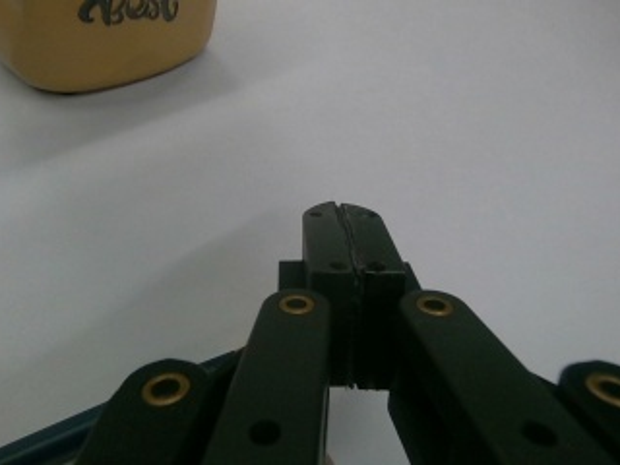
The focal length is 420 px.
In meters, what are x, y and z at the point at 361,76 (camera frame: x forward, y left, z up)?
(0.190, -0.023, 0.070)

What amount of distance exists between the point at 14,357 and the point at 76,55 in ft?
0.301

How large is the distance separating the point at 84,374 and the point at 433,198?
0.127m

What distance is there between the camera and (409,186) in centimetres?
16.0

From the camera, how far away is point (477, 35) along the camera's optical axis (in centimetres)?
23.3

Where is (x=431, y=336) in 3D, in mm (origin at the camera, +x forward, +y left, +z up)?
(66, -19, -16)

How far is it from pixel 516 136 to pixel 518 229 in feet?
0.174

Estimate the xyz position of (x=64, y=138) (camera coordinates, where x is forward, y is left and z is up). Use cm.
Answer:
(13.6, 8.1, 3.1)

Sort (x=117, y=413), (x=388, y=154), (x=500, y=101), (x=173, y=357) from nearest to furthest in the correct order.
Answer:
(x=117, y=413), (x=173, y=357), (x=388, y=154), (x=500, y=101)

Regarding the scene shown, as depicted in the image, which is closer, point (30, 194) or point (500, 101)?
point (30, 194)

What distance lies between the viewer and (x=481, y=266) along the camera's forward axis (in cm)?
14.9

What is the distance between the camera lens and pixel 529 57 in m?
0.234

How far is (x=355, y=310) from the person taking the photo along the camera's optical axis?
0.080 meters

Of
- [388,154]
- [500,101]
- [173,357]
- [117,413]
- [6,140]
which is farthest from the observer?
[500,101]

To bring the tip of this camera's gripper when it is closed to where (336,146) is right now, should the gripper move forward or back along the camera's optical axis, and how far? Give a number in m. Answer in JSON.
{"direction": "forward", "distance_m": 0.050}

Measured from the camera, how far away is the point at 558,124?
0.205 metres

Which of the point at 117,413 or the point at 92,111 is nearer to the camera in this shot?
the point at 117,413

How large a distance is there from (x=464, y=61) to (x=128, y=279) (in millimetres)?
192

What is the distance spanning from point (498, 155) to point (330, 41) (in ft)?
0.305

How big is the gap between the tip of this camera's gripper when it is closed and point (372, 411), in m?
0.048

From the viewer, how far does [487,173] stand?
175 millimetres

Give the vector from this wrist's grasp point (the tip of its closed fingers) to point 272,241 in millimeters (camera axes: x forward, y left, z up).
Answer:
(22, 18, -1)

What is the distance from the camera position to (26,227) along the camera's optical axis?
0.385ft

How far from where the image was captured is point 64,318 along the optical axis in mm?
107

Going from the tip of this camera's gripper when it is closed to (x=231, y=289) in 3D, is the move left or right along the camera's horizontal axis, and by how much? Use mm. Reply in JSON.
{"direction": "left", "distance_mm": 29}

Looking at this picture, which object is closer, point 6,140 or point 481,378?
point 481,378

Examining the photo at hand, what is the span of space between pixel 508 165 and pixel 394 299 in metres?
0.127
